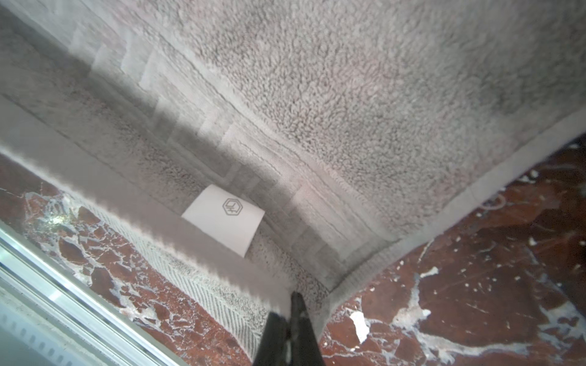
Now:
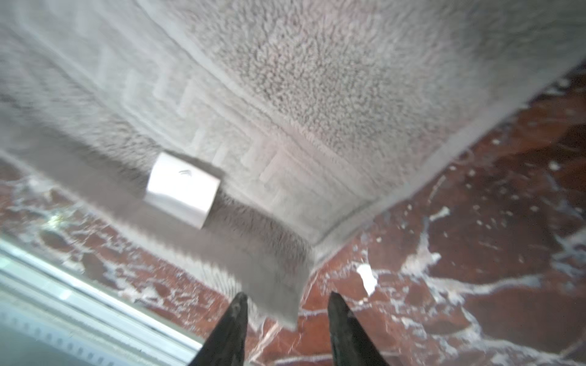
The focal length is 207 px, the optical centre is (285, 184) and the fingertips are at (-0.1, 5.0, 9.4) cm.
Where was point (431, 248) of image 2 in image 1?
[421, 304]
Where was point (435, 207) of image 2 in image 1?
[425, 265]
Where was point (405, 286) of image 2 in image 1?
[396, 338]
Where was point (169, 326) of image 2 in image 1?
[162, 350]
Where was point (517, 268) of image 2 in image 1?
[505, 334]
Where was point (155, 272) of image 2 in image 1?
[158, 294]
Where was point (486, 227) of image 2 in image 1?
[473, 290]
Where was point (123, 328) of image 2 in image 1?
[115, 346]
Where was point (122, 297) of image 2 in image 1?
[122, 314]
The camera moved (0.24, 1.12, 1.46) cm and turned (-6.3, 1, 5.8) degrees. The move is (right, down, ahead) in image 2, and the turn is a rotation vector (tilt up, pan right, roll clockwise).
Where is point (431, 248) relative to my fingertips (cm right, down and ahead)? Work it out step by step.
Same point in image 1: (421, 304)
Lens distortion: small, but non-square pixels can throw off triangulation
Estimated depth ≈ 12.2 cm
Right of the camera ≈ 8.6 cm
Down from the camera ≈ 3.6 cm
Offset = (right, down, depth) - fingertips = (8.6, 3.6, 12.2) - (-0.1, 5.0, 9.4) = (8.7, -1.4, 2.8) cm
Between the fingers? no
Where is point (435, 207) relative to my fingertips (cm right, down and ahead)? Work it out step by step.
Same point in image 1: (425, 265)
Lens distortion: small, but non-square pixels can throw off triangulation
Estimated depth ≈ 11.0 cm
Right of the camera = (x - centre x) * depth / focal length = (435 - 285) * 11.0 / 207 = 8.0 cm
Down from the camera = (y - centre y) * depth / focal length = (207 - 184) * 11.0 / 207 = 1.2 cm
Offset = (right, down, depth) - fingertips = (8.0, 1.2, 11.0) - (-0.1, 5.0, 9.4) = (8.1, -3.8, 1.6) cm
Between the fingers? no
